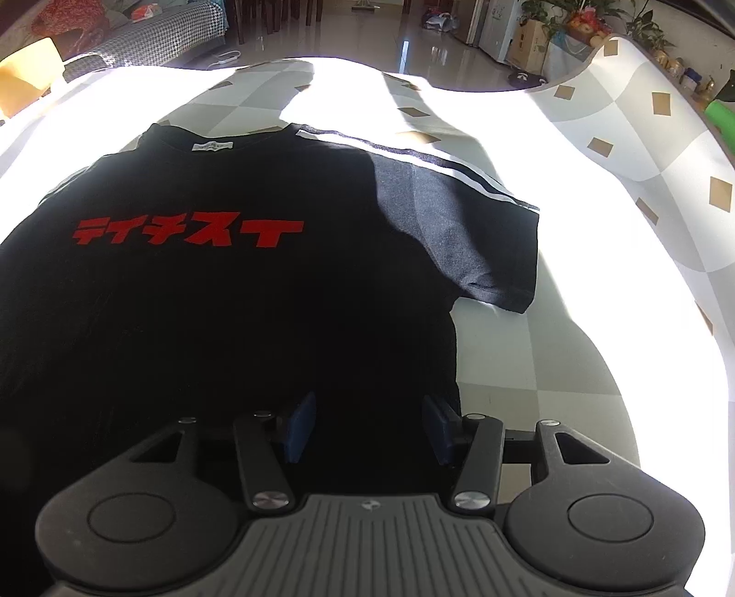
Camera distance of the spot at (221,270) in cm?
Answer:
21.1 centimeters
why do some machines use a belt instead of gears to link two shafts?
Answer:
A belt runs quietly, spans a gap between shafts easily and can absorb some shock.
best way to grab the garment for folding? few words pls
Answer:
Pinch a sleeve or hem edge gently
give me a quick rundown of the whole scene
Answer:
A black T-shirt with red lettering and white sleeve stripes is laid out flat on a pale checkered surface with small tan squares, partly in bright sunlight. The dark gripper is at the bottom edge of the view. Behind the surface there's a shiny floor, a seat-like piece with a checked cover on the left, and plants and a cardboard box on the right.
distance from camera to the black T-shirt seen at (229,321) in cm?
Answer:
18.9 centimeters
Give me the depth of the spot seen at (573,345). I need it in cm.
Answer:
21.0 centimeters
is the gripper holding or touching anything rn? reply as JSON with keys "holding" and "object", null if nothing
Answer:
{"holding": false, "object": null}
